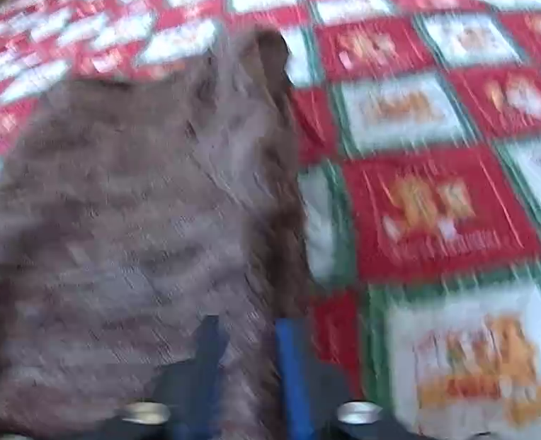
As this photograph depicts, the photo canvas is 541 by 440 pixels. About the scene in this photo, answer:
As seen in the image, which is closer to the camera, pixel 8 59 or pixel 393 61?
pixel 393 61

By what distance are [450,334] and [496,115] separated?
17.3cm

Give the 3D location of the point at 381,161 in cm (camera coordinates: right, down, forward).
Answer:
(6.4, -3.3, 24.5)

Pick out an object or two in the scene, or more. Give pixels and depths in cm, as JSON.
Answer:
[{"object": "garment", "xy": [128, 239], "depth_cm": 19.1}]

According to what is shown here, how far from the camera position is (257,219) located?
0.16m

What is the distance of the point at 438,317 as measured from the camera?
0.546 ft

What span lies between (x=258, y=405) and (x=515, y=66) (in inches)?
12.75

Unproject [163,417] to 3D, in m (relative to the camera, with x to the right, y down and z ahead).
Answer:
(-0.020, 0.037, 0.074)

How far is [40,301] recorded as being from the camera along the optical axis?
183mm

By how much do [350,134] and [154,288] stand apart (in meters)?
0.16

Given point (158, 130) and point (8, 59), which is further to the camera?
point (8, 59)

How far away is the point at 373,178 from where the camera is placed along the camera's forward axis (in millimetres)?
235

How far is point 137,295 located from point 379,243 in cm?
11.2

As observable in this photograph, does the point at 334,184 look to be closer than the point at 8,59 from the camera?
Yes

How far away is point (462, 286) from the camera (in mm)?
174

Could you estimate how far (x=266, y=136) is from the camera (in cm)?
19.1

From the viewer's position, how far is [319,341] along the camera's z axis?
0.17m

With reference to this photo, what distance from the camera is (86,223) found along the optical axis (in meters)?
0.21
